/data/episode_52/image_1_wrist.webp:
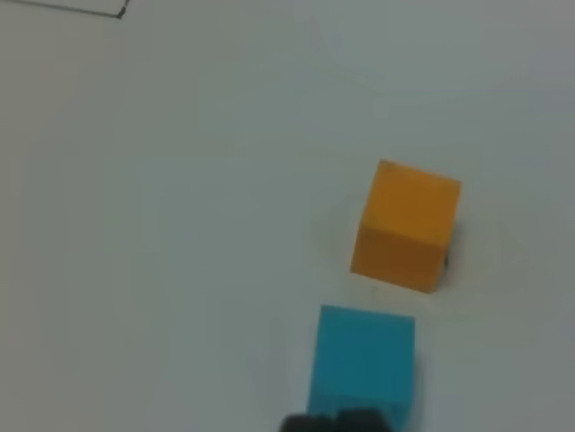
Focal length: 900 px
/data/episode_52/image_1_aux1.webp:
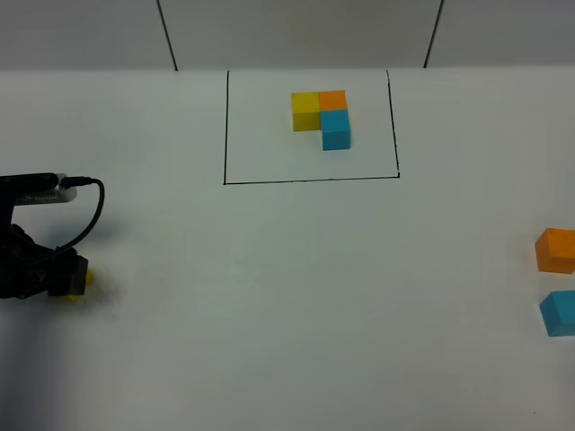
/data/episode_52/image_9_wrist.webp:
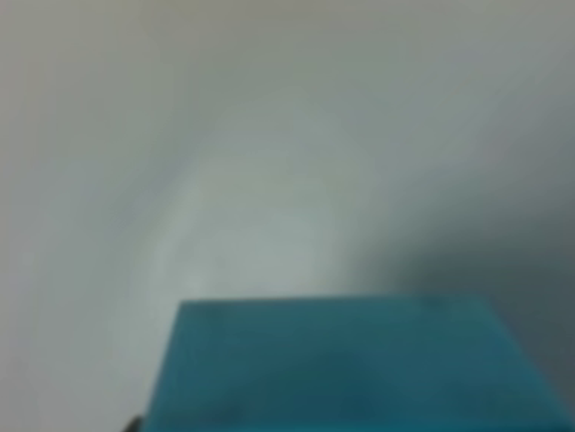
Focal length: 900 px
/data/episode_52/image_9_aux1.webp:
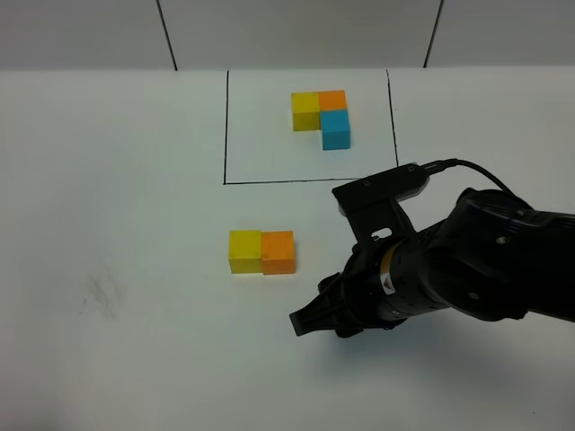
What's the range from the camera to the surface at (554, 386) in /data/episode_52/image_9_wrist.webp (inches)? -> 8.3 in
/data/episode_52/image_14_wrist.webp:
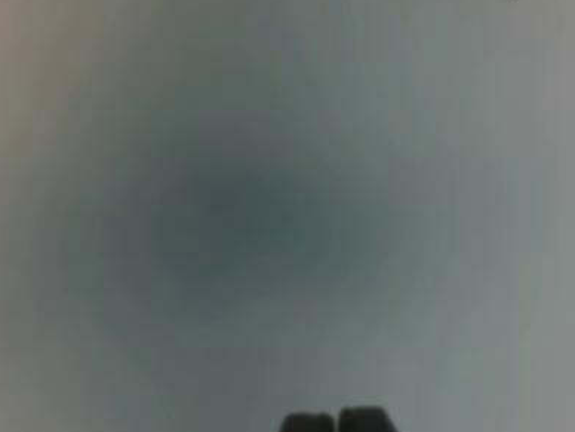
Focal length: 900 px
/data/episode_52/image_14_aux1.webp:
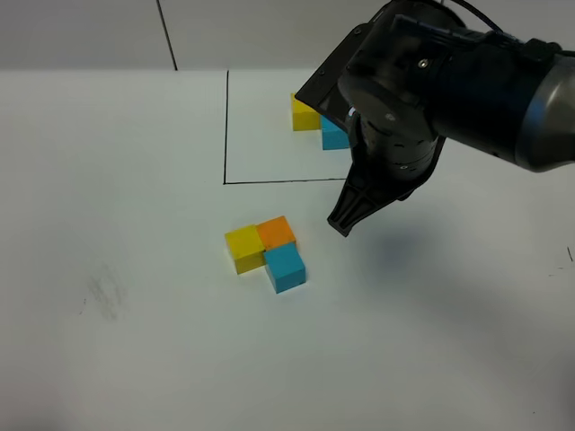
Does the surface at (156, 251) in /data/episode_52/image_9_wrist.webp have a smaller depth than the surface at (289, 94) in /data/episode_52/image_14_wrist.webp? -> yes
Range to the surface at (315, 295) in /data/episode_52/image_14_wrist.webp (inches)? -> 11.4 in
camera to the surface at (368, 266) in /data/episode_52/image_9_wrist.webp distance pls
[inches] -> 8.7 in
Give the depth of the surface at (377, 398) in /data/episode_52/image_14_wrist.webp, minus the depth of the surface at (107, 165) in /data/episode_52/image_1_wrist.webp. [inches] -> -6.0 in
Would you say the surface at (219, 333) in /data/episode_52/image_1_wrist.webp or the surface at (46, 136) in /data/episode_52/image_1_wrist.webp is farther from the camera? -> the surface at (46, 136) in /data/episode_52/image_1_wrist.webp
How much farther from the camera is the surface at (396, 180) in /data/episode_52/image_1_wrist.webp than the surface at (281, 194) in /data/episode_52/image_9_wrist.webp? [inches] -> 7.4 in
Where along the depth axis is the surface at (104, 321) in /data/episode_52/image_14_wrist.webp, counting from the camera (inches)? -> 10.6 in
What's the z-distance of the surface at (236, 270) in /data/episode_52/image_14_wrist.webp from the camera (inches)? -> 11.0 in
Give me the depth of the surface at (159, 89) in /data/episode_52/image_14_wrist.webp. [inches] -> 10.3 in
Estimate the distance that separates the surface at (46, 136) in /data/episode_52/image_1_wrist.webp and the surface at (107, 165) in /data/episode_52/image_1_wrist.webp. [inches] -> 1.5 in
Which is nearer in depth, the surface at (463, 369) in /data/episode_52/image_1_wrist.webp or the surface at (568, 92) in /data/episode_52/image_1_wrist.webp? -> the surface at (463, 369) in /data/episode_52/image_1_wrist.webp
